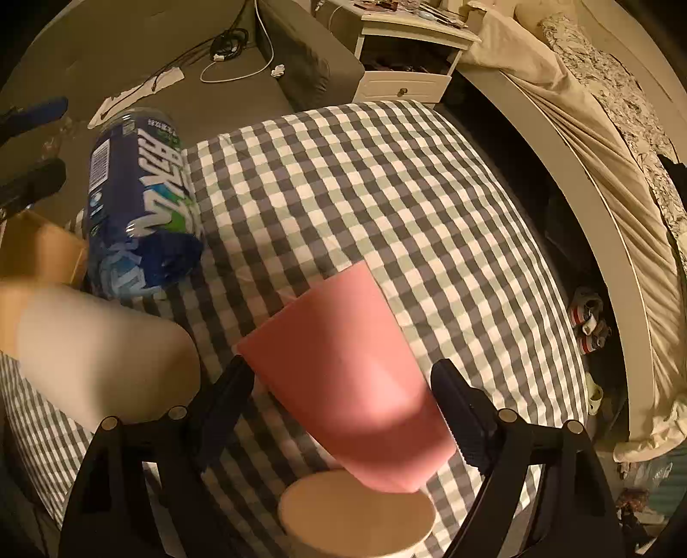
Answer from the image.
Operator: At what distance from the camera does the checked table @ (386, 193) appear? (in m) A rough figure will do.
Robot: About 0.17 m.
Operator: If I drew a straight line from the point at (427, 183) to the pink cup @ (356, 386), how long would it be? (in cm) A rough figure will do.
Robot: About 16 cm.
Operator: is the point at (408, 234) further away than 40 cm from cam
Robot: No.
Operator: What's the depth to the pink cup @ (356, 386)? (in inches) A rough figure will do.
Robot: About 3 in.
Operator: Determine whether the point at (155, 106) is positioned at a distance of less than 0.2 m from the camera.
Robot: No.
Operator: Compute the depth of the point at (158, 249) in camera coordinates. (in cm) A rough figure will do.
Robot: About 10 cm.
